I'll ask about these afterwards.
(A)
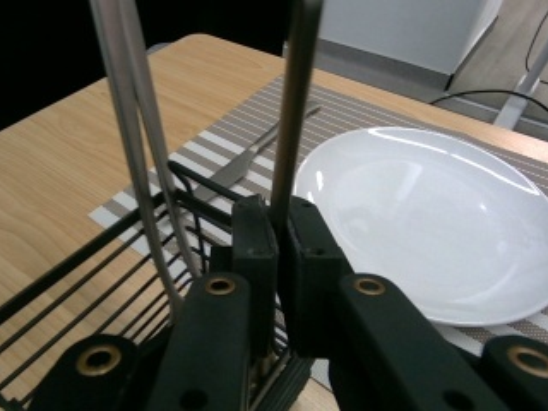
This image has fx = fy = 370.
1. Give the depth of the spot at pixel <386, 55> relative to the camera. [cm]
Somewhere near 174.9 centimetres.
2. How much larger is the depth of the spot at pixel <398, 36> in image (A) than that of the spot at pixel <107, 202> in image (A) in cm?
I'd say 136.8 centimetres.
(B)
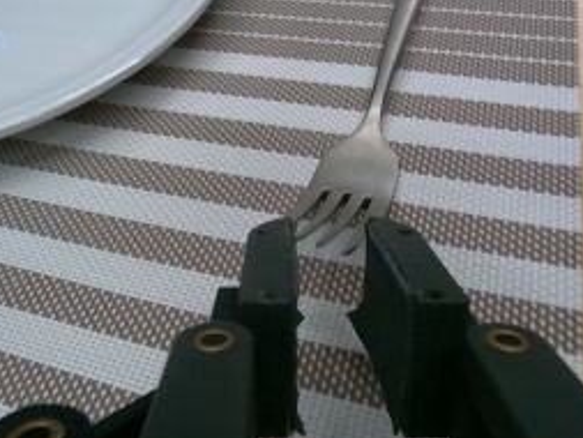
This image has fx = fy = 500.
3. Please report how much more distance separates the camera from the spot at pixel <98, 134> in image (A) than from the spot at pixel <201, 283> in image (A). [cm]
The spot at pixel <98, 134> in image (A) is 30.5 centimetres farther back.
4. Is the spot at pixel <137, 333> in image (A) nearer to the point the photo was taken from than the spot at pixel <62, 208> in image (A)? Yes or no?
Yes
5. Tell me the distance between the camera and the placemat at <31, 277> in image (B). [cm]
It's 13.7 centimetres away.
